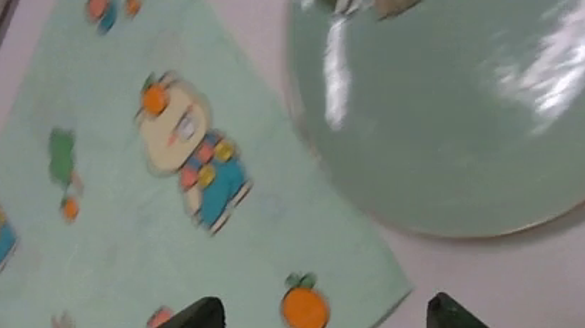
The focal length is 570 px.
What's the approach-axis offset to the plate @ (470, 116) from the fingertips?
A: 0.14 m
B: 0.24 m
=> A
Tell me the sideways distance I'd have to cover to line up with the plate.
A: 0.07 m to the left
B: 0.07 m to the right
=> B
